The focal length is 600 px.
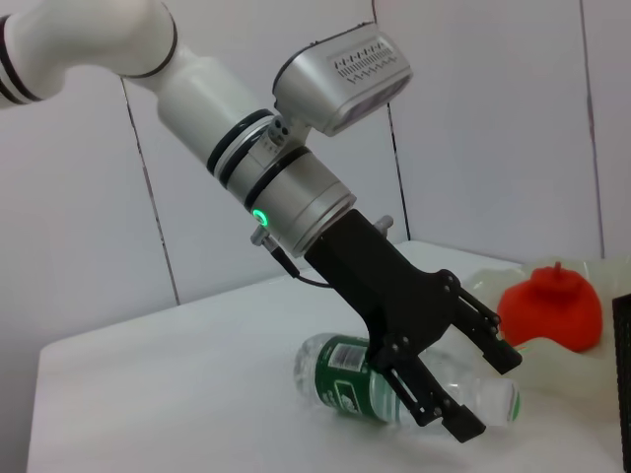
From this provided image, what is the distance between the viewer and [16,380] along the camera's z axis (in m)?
0.846

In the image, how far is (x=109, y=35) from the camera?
374 millimetres

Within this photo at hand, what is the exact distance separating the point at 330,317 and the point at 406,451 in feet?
1.026

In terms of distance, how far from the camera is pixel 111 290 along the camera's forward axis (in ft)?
2.877

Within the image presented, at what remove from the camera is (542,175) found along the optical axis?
0.724 m

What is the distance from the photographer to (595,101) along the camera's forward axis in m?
0.629

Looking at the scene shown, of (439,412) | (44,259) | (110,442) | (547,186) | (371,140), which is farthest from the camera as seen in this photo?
(371,140)

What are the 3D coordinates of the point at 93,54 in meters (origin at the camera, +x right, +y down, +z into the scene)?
(-0.146, -0.117, 0.386)

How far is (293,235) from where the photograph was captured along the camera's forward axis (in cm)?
39.1

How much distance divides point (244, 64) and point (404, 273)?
0.602 meters

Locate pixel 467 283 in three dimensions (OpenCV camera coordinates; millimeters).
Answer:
(143, 45, 589)

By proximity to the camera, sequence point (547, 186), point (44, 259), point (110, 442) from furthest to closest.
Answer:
1. point (44, 259)
2. point (547, 186)
3. point (110, 442)

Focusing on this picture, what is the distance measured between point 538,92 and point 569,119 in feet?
0.175

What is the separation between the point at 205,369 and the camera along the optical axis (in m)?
0.644

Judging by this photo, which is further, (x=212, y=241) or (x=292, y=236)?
(x=212, y=241)

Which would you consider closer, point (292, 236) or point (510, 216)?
point (292, 236)

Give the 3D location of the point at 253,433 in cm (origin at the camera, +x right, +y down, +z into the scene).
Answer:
(-5.6, 16.1, 49.5)

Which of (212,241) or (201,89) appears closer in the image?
(201,89)

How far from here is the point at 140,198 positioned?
2.856 ft

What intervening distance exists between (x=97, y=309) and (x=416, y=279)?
62.8 cm

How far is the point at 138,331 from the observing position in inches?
32.01

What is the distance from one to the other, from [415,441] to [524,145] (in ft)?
1.435

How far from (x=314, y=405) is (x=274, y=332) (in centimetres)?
20.4
